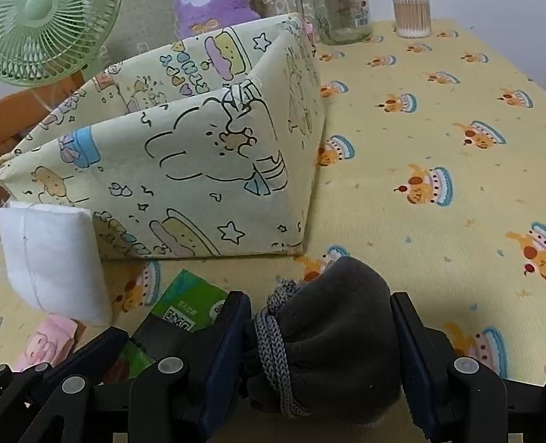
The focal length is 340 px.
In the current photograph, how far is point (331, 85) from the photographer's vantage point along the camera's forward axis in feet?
1.100

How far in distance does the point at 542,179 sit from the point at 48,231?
30.4 centimetres

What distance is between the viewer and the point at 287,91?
0.520 feet

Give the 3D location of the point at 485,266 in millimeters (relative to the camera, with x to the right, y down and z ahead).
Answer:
(105, 23, 143)

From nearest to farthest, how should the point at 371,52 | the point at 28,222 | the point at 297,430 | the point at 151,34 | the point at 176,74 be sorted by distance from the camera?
the point at 297,430 → the point at 28,222 → the point at 176,74 → the point at 371,52 → the point at 151,34

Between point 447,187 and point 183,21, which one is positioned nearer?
point 447,187

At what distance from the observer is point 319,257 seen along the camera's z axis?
7.07 inches

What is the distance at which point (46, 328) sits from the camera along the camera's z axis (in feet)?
0.603

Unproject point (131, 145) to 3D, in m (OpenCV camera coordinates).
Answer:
(-0.065, -0.034, 0.141)

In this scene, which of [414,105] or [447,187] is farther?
[414,105]

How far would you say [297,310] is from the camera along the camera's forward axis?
0.361 ft

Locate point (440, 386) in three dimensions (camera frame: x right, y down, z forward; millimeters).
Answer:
(38, 40, 66)

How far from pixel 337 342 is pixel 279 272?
0.281 feet

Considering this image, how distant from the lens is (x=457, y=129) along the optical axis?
227 mm

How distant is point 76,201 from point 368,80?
0.964 ft

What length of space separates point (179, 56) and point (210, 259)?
0.175 m

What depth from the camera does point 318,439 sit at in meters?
0.114

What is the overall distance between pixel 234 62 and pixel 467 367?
0.259 m

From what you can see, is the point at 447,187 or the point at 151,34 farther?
the point at 151,34

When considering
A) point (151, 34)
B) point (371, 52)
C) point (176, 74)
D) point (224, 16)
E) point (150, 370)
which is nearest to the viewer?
point (150, 370)

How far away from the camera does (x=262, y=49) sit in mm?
241

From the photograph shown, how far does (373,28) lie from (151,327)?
0.545 metres

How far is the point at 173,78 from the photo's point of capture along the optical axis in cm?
26.8
